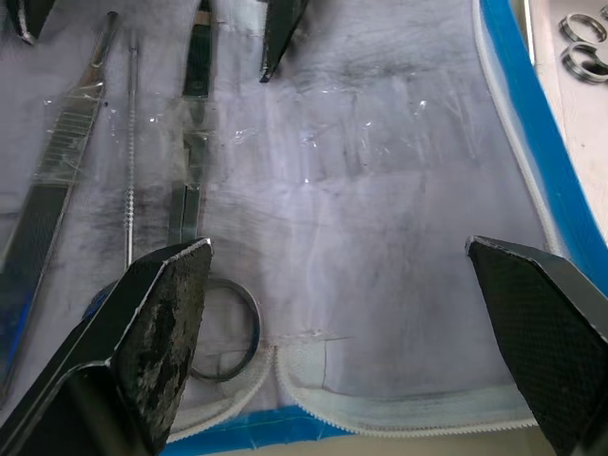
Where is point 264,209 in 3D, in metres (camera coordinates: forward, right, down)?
(0.113, -0.013, -0.005)

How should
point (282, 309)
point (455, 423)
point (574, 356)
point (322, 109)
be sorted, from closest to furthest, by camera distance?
point (574, 356)
point (455, 423)
point (282, 309)
point (322, 109)

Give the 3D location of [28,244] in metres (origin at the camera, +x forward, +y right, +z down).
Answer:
(0.099, -0.075, 0.005)

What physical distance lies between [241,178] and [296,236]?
25 millimetres

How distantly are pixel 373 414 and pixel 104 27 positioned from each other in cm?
14.8

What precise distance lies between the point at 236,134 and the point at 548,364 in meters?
0.102

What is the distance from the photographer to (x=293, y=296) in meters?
0.107

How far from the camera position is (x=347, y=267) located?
0.361ft

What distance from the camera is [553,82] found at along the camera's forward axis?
17.0 centimetres

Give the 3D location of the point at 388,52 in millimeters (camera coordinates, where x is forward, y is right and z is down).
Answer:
(134, 29, -62)

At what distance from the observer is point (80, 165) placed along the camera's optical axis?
0.360 ft

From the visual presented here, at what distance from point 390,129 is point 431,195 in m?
0.026

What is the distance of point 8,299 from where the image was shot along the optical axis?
0.308 feet

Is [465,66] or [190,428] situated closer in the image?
[190,428]

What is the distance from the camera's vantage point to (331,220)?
0.374 feet

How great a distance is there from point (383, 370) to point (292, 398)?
0.025 metres

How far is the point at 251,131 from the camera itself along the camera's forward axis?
0.398 feet

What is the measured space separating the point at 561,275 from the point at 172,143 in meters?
0.108

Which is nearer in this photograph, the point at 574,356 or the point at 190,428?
the point at 574,356

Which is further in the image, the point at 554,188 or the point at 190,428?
the point at 554,188

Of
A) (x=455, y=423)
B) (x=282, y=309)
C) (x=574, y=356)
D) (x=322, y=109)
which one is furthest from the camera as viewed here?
(x=322, y=109)

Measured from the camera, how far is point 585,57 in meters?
0.187

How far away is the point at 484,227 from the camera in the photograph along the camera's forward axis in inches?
4.39
